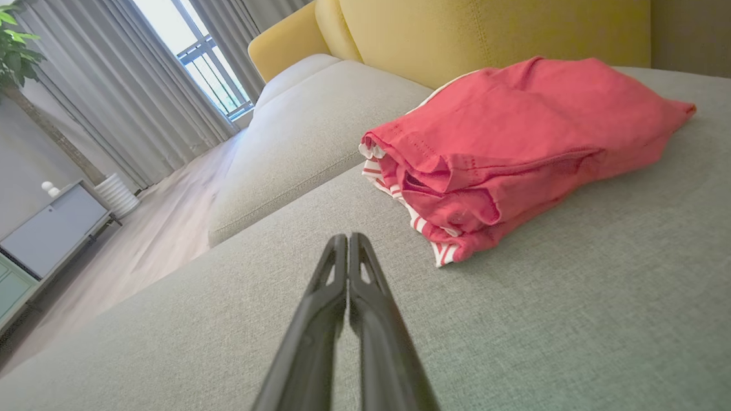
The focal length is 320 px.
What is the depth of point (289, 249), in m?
0.314
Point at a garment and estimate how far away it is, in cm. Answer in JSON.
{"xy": [511, 147], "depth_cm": 19.3}
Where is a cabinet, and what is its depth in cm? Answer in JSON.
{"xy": [27, 243], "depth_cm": 193.6}
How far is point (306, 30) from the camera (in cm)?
242.2
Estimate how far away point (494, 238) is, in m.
0.195
